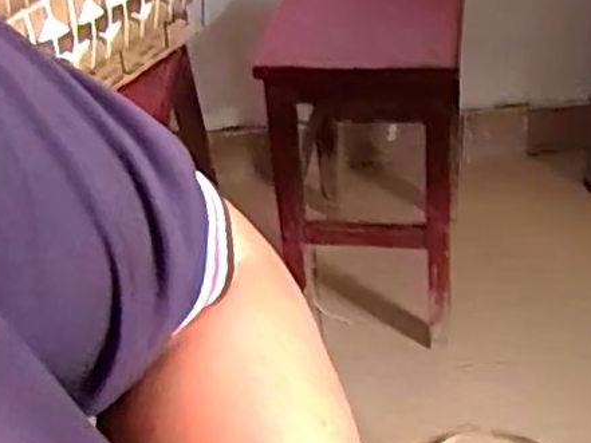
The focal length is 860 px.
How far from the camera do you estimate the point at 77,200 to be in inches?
10.20

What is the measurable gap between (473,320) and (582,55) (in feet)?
1.612

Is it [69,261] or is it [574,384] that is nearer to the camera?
[69,261]

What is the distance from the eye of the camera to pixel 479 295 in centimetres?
137.0

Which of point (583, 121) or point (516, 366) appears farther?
point (583, 121)

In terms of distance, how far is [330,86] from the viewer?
39.88 inches

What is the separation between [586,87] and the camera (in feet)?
4.920

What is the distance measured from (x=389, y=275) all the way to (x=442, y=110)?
1.744ft

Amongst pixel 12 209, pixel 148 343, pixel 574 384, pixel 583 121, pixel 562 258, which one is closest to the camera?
pixel 12 209

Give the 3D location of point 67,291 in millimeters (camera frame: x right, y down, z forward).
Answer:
(-67, 21, 255)

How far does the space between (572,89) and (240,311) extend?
1.330 m

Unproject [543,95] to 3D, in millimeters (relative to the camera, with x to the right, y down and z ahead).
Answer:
(442, -224, 1539)

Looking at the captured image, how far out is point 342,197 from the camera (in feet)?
5.427

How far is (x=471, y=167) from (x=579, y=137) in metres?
0.205

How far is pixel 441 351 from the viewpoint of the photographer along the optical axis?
1315 mm

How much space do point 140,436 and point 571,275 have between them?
1.189m

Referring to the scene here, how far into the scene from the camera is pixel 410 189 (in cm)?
162.4

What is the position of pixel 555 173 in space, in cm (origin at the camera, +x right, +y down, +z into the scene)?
(46.8, -8.7, 155.4)

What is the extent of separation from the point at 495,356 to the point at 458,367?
0.056 metres

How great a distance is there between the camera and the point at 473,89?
5.146 ft

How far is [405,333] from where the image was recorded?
132.8 centimetres

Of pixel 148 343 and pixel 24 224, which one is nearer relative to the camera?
pixel 24 224

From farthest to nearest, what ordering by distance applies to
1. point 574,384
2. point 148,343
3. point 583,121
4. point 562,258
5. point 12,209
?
point 583,121
point 562,258
point 574,384
point 148,343
point 12,209
